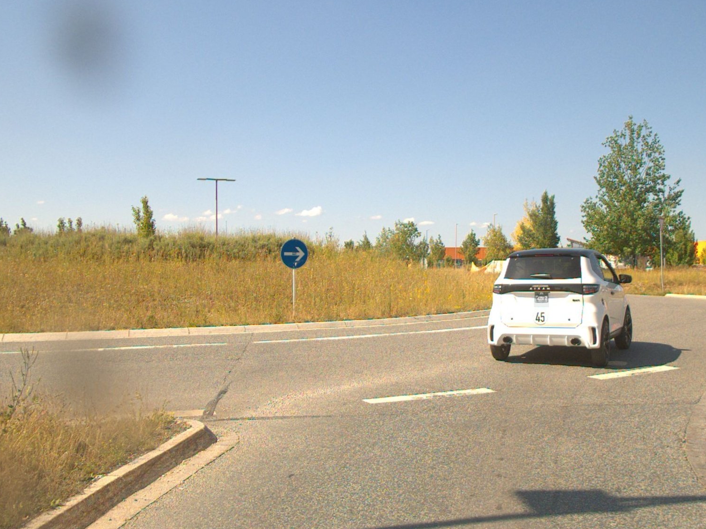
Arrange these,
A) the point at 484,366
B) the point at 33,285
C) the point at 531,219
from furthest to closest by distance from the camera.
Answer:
the point at 531,219 > the point at 33,285 > the point at 484,366

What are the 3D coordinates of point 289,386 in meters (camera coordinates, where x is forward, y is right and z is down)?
(8.45, -0.70, 1.29)

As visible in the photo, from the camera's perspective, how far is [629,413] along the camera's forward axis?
6.90 meters

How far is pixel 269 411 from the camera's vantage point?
7.13 m

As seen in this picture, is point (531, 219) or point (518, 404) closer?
point (518, 404)

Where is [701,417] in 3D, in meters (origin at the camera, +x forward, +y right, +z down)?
(6.75, 3.10, 1.30)

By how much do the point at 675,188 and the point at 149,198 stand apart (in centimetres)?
4167

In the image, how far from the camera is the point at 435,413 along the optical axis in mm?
7049

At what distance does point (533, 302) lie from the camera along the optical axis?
9.65 metres

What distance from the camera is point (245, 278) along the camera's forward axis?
739 inches

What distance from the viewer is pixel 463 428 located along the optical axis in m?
6.44

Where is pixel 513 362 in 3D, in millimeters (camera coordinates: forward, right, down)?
(9989, 2105, 1223)

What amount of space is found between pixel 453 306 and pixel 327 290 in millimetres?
2979

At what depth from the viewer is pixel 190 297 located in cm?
1707

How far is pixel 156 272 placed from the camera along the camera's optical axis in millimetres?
18363

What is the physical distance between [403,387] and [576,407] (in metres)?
1.97

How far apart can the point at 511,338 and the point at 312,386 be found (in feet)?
9.31

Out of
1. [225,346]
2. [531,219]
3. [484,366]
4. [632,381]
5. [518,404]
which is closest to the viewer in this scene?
[518,404]

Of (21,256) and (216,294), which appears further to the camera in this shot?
(21,256)

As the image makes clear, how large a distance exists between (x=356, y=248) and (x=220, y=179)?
1131 inches

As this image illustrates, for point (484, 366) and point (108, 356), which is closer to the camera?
point (484, 366)

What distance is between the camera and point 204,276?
1879 cm

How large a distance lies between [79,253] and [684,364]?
51.5 ft
